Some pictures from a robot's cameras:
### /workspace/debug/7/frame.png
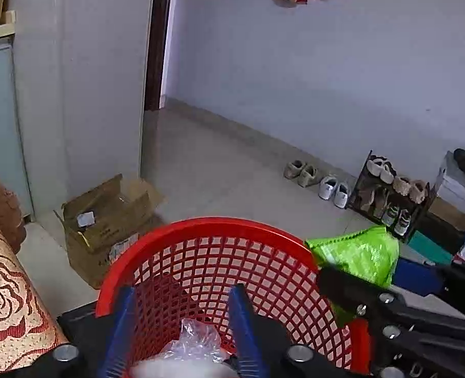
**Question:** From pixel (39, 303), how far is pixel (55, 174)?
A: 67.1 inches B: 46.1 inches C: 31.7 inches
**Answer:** C

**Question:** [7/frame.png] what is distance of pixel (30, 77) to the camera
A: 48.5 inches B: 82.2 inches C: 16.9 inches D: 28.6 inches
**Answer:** D

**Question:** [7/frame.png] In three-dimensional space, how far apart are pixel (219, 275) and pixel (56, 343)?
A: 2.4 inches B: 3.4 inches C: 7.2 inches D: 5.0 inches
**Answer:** C

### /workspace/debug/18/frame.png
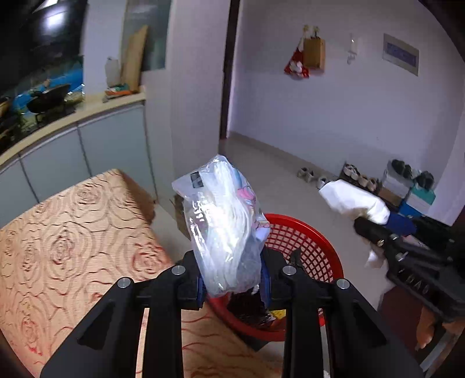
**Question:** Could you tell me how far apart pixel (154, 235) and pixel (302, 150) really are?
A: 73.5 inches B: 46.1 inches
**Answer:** A

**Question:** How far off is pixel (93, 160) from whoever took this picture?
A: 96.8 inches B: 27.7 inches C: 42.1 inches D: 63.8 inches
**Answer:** B

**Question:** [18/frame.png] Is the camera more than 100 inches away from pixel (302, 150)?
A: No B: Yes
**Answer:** A

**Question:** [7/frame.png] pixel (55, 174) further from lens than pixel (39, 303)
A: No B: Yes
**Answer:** B

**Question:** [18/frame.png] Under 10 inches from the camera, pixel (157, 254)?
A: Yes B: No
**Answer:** A

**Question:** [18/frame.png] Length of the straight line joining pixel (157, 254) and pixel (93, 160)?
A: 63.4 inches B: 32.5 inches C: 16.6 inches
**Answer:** B

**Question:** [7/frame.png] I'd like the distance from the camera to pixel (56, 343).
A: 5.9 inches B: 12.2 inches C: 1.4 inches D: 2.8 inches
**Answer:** A

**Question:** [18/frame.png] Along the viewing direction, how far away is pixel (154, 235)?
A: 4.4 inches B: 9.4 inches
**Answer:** B

